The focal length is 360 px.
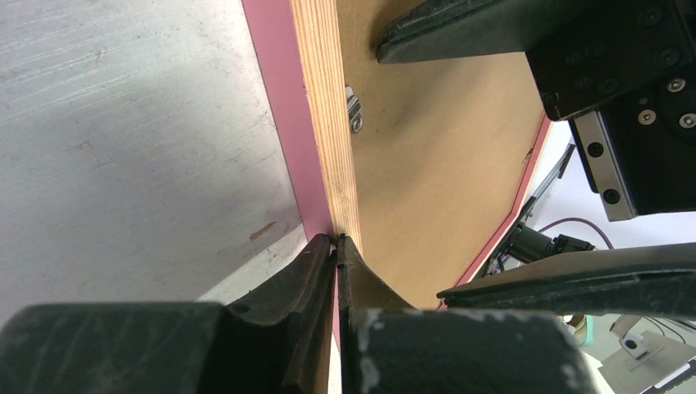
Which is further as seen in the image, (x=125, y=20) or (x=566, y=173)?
(x=566, y=173)

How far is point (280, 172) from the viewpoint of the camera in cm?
13.3

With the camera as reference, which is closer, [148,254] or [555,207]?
[148,254]

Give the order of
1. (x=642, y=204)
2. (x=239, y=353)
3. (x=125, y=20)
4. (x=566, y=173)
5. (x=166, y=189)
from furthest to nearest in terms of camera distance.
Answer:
(x=566, y=173), (x=642, y=204), (x=166, y=189), (x=125, y=20), (x=239, y=353)

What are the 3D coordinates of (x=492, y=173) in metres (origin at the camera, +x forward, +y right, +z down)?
(0.341, 0.141, -0.027)

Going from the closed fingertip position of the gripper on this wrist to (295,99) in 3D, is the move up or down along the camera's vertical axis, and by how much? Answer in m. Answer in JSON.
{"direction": "up", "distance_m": 0.047}

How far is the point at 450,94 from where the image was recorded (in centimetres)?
19.4

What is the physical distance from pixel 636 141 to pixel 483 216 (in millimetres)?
265

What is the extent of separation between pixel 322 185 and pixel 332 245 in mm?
31

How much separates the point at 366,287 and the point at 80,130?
0.075 meters

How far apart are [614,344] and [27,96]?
1.261 metres

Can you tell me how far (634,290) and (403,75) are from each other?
4.33 inches

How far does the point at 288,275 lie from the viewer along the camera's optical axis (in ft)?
0.316

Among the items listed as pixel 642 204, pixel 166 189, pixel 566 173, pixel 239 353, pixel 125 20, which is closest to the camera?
pixel 239 353

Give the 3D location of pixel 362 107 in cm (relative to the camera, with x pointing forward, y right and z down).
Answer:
(13.9, 0.6, -3.7)

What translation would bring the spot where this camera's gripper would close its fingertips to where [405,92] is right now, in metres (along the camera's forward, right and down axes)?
(0.010, 0.032, -0.066)

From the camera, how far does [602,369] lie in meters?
0.951

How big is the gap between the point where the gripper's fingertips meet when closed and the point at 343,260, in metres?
0.039

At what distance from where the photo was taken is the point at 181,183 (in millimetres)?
104

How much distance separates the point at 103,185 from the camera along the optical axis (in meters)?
0.087

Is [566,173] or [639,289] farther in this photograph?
[566,173]

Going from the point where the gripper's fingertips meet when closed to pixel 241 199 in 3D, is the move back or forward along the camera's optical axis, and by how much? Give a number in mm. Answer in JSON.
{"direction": "back", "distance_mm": 25}

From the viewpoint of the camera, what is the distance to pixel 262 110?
0.114m

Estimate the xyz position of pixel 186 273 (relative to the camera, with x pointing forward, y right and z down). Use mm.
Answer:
(121, -54, 25)

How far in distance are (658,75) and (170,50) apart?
153 mm

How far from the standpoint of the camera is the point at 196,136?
3.97 inches

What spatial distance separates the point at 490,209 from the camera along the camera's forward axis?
1.336 feet
